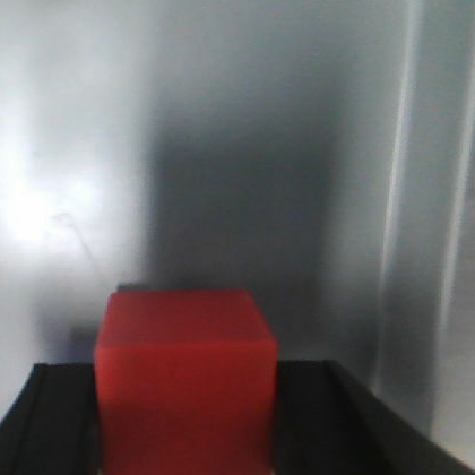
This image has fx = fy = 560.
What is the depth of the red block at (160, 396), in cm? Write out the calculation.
Physical span: about 3.5 cm
Opposite edges: (98, 397), (274, 395)
Span in the image = sqrt((274 - 98)^2 + (397 - 395)^2) = 176 px
Distance from the camera = focal length * physical span / span in the image = 560 * 3.5 / 176 = 11.1 cm
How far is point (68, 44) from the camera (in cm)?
13.0
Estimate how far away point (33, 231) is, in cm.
14.1
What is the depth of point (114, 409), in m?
0.110
